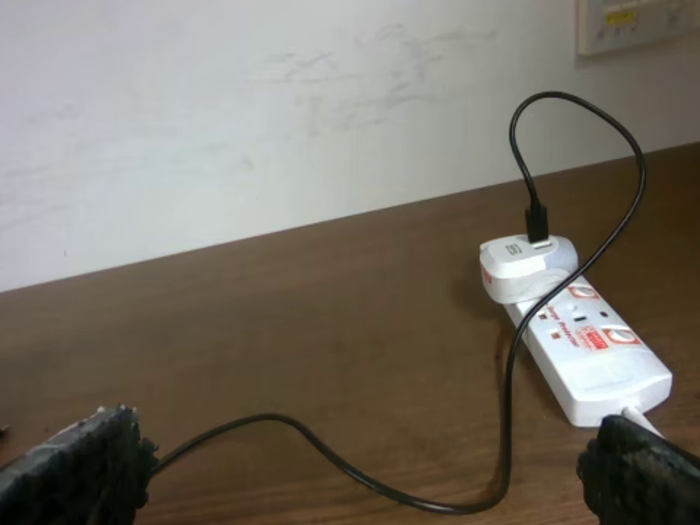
Prompt: Under 10cm from my fingertips to the power strip?
Response: nope

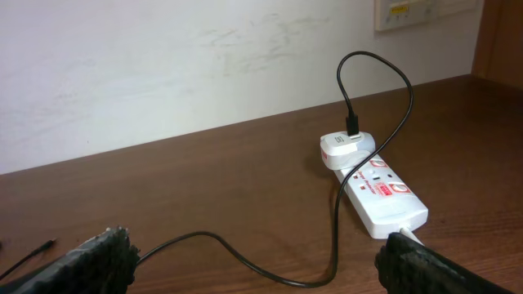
Prompt: Under 40cm from my fingertips to the power strip?
Response: yep

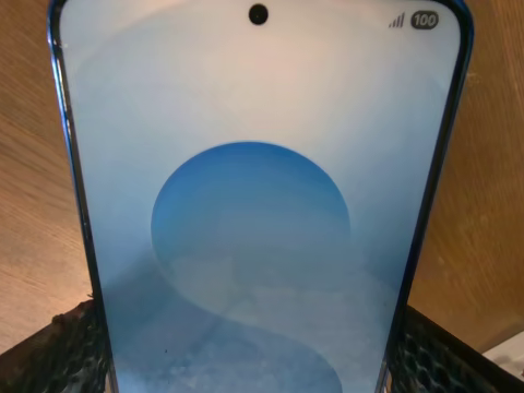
Prompt: Under 13cm from my fingertips to the phone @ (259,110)?
Response: yep

